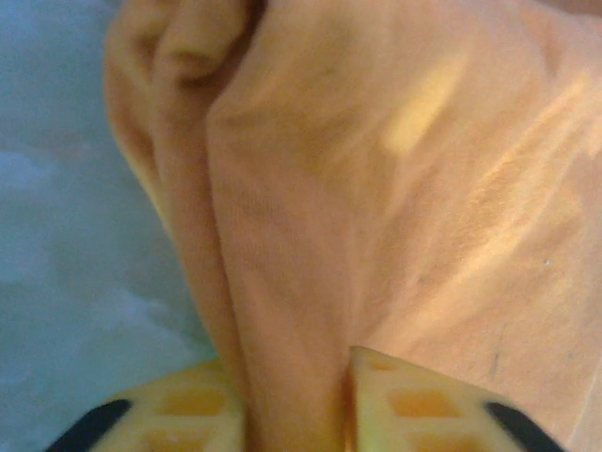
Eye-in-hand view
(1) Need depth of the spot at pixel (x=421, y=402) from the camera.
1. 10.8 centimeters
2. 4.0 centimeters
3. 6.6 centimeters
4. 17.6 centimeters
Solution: 3
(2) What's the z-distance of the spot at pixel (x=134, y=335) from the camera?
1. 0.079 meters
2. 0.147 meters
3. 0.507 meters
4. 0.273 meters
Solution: 1
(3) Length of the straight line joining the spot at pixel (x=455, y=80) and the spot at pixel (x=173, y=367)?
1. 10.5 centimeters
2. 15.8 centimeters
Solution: 1
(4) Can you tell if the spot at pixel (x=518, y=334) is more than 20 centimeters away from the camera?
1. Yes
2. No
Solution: 2
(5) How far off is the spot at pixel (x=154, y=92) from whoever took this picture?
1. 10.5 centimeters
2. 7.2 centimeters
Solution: 2
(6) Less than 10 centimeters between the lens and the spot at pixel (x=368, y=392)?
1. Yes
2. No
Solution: 1
